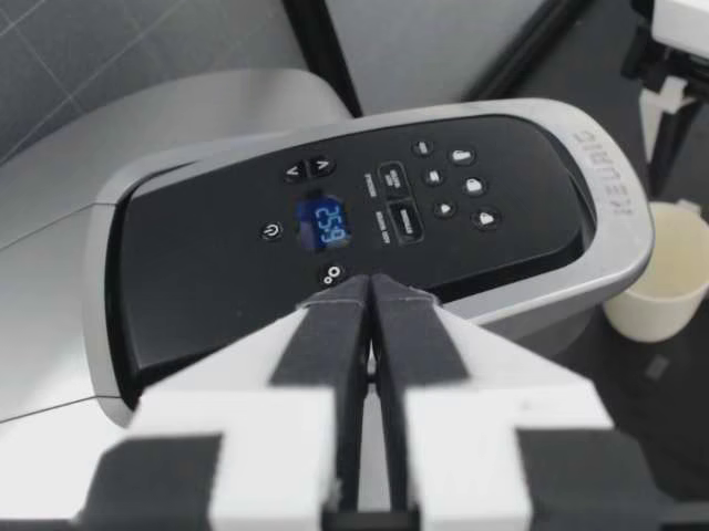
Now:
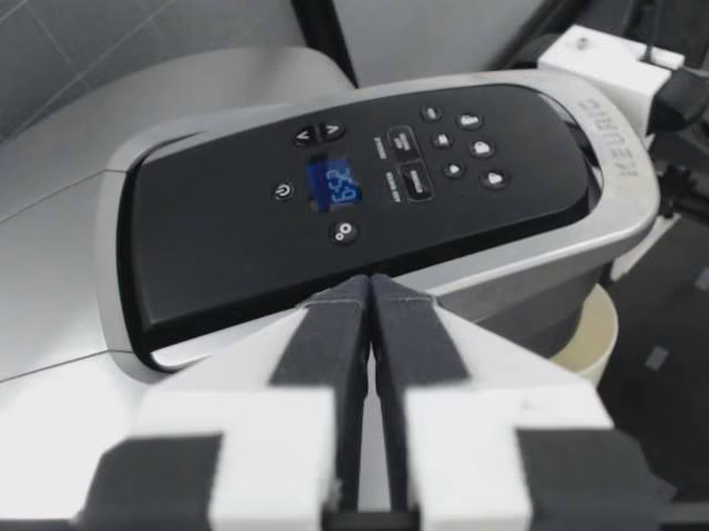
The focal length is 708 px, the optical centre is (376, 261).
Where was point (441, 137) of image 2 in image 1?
[432, 174]
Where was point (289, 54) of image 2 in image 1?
[285, 78]
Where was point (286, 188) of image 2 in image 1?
[275, 228]
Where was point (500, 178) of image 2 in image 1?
[491, 218]
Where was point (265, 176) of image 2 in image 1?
[254, 213]
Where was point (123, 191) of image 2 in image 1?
[112, 226]
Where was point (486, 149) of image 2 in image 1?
[478, 187]
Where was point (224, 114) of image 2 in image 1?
[214, 144]
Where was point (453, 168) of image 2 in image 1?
[444, 207]
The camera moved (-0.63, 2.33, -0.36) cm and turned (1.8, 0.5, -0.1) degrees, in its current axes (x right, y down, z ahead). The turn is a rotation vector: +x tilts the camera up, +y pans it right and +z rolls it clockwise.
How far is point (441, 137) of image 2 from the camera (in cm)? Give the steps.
Match in image 1: (432, 174)
Lens distortion: small
Corrected for the turn = (432, 174) rotated by (-1.8, -0.5, 0.1) degrees = (426, 197)
Disparity in y = 197 - 137 = 60 px
Pixels from centre = 197 - 261 = -64 px
Depth = (focal length * move down - pixels from centre * move ahead) / disparity = (708 * 2.33 - (-64) * (-0.36)) / 60 = (1649.64 - 23.04) / 60 = 1626.6 / 60 = 27.1 cm
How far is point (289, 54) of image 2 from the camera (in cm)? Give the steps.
Match in image 1: (285, 78)
Lens distortion: small
Corrected for the turn = (285, 78) rotated by (-1.8, -0.5, 0.1) degrees = (280, 101)
Disparity in y = 101 - 54 = 47 px
Pixels from centre = 101 - 261 = -160 px
Depth = (focal length * move down - pixels from centre * move ahead) / disparity = (708 * 2.33 - (-160) * (-0.36)) / 47 = (1649.64 - 57.6) / 47 = 1592.04 / 47 = 33.9 cm
